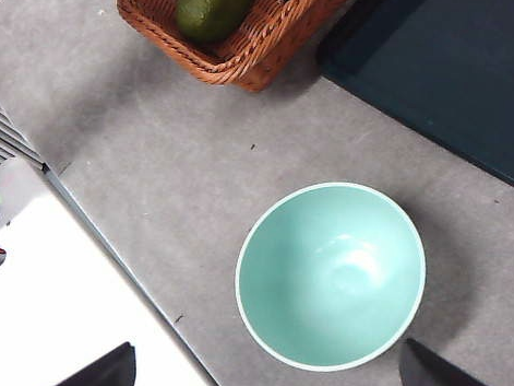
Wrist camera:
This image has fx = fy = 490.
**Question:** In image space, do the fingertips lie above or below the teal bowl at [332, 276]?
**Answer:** In the photo, the fingertips are below the teal bowl at [332, 276].

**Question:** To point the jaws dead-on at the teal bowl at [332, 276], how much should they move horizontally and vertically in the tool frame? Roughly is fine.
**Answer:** It's 5 cm to the right and 8 cm down.

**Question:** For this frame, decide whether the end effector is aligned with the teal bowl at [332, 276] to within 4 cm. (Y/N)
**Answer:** N.

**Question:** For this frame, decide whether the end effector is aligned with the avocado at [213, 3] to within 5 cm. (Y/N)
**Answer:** N.

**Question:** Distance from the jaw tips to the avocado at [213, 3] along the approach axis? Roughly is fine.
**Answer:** I'd say 39 cm.

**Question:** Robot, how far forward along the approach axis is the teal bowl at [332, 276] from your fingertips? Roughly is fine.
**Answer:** About 22 cm, forward only.

